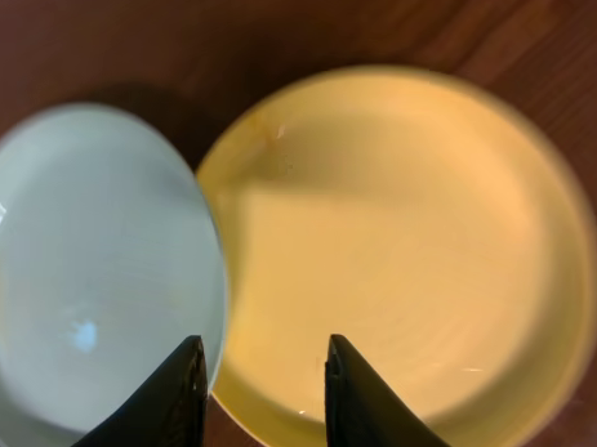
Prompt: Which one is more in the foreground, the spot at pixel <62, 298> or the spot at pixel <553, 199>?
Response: spot at pixel <553, 199>

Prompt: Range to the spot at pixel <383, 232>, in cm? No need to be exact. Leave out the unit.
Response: 21

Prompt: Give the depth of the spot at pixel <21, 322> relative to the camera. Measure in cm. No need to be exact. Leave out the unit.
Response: 24

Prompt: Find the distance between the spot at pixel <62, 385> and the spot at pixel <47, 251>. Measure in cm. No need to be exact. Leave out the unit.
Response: 8

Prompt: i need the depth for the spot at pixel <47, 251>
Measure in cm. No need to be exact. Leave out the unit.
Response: 24

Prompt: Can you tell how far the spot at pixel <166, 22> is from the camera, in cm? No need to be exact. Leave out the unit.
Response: 24

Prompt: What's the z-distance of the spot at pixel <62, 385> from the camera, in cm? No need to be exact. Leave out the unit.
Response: 23

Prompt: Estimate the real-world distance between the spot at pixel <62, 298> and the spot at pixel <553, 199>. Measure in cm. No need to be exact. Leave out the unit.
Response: 26

